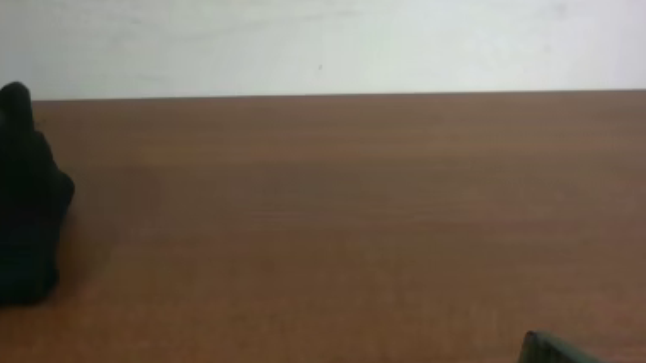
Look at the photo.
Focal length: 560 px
In this image, the depth of pixel column 553, row 92 is roughly 0.690 metres.
In this image, the depth of pixel column 457, row 46 is roughly 0.639 metres.
From the viewpoint of this photo, pixel column 121, row 312 is 0.326 metres away.
